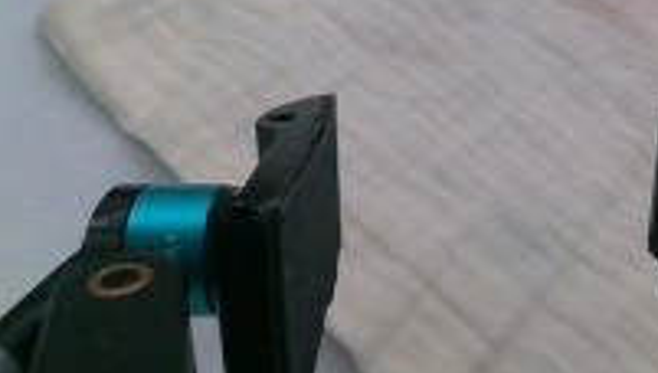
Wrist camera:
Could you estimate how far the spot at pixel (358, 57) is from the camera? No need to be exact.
21 cm.
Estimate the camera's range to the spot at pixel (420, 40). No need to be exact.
21 cm.
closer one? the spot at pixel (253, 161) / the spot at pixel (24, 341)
The spot at pixel (24, 341).
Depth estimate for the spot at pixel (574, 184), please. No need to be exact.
19 cm.
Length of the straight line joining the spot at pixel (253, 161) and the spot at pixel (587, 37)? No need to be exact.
12 cm.
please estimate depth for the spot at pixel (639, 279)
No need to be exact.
18 cm.
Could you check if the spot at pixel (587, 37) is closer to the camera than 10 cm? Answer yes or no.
No.
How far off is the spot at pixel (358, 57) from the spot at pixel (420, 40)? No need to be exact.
2 cm.
